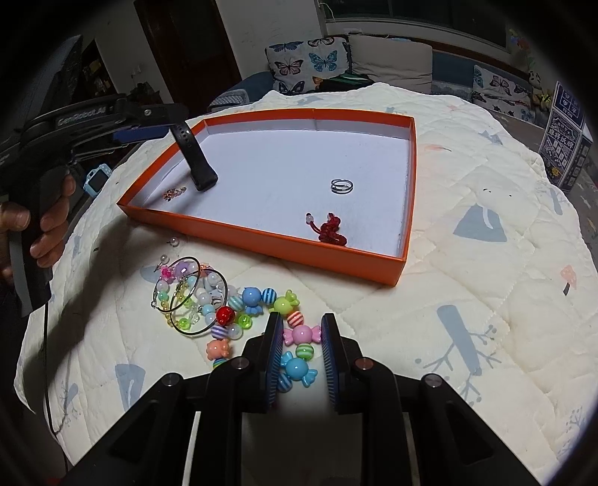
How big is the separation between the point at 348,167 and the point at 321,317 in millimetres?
140

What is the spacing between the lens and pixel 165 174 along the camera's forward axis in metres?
0.261

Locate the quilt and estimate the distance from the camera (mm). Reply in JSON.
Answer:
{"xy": [486, 280], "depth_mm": 110}

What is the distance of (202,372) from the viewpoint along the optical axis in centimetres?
11.6

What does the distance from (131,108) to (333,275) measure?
7.30 inches

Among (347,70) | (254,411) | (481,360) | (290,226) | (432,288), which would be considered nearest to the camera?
(254,411)

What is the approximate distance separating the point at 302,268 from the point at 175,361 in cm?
10.6

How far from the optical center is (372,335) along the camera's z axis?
0.113 meters

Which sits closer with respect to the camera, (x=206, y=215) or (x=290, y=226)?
(x=290, y=226)

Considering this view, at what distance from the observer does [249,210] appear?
0.611 ft

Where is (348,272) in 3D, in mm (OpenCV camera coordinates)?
(28, 8, 133)

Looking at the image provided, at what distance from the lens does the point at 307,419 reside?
0.307 ft

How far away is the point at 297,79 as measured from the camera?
1.289 metres

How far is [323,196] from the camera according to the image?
7.09 inches

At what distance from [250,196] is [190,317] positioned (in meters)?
0.116

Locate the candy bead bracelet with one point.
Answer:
(261,318)

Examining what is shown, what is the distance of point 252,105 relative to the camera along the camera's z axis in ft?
1.177

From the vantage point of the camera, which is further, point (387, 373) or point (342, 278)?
point (342, 278)

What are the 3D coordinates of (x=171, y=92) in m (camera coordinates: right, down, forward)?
(-1.400, -1.803, 1.703)
